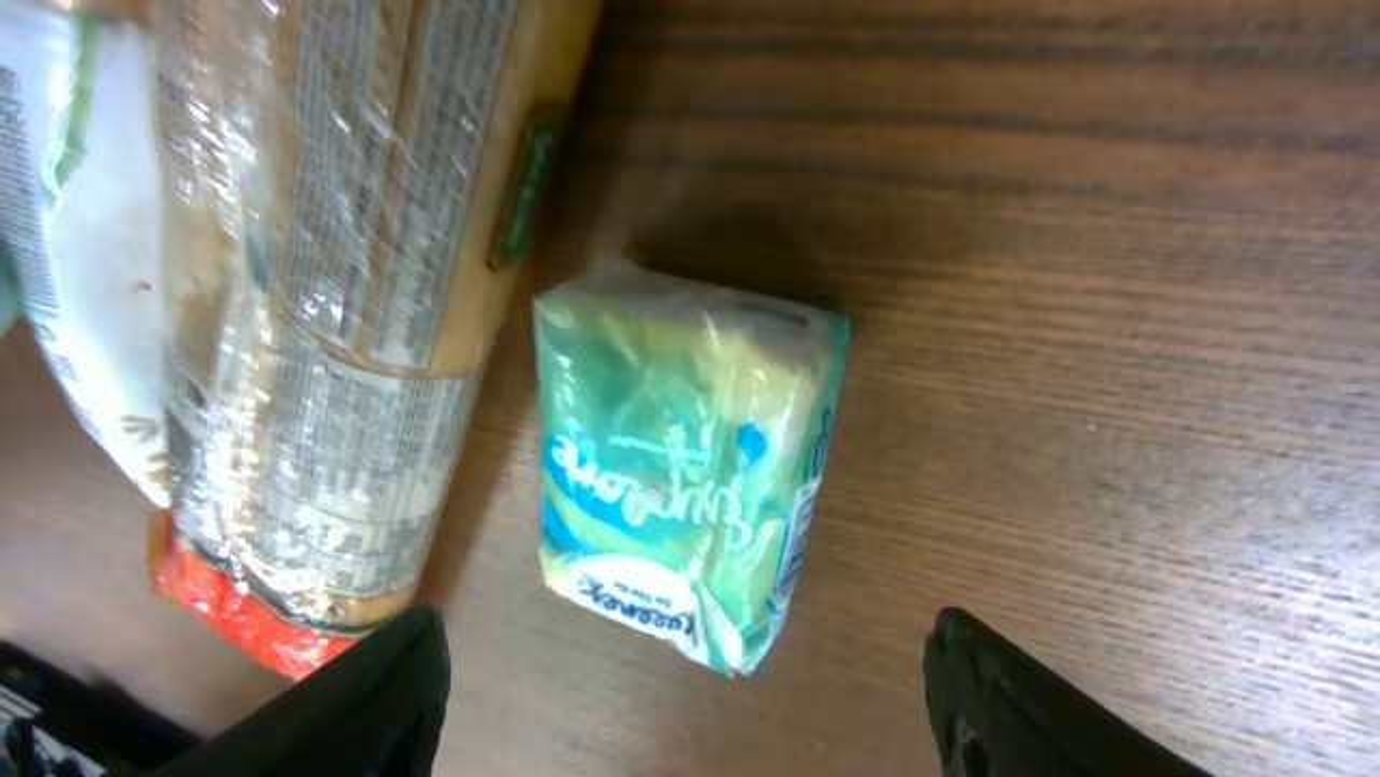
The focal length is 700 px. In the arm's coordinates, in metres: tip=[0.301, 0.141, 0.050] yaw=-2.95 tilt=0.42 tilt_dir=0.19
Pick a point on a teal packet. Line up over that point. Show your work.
Teal packet: pixel (686, 367)
Going straight down, the gripper lands at: (763, 510)
Error right in the image ≈ -0.014 m
Error up in the image ≈ 0.025 m
Image right, in the arm's axes = (cos(yaw), sin(yaw)) = (cos(-2.95), sin(-2.95)) = (-0.982, -0.190)
Image up, in the arm's axes = (-sin(yaw), cos(yaw)) = (0.190, -0.982)
Move = error right · image right + error up · image up = -0.014 · (-0.982, -0.190) + 0.025 · (0.190, -0.982) = (0.018, -0.022) m
Goal = tip + move = (0.301, 0.141) + (0.018, -0.022) = (0.319, 0.119) m
Distance to move = √(0.018² + (-0.022)²) = 0.028 m
Lined up to begin with (within 0.02 m)? 0.028 ≥ 0.02, so no
